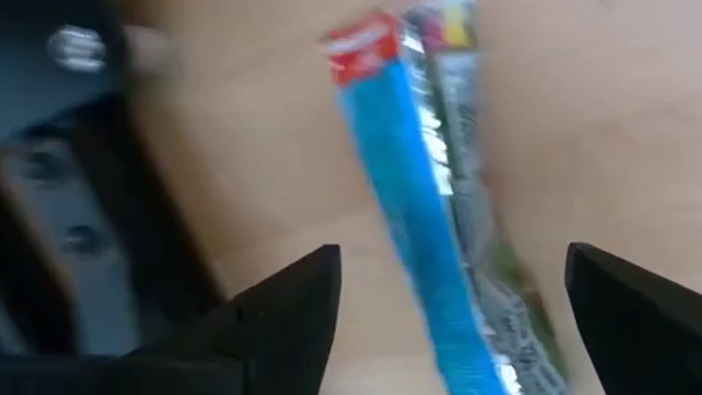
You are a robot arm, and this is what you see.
Input: Find the blue-and-silver granola bar. Give the pixel, then the depth in mm.
Output: column 426, row 193, 104 mm
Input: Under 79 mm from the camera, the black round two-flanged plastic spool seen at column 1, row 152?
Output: No black round two-flanged plastic spool in view, so I can't say.
Input: Depth estimate for point column 326, row 166, please. Roughly is fine.
Output: 132 mm
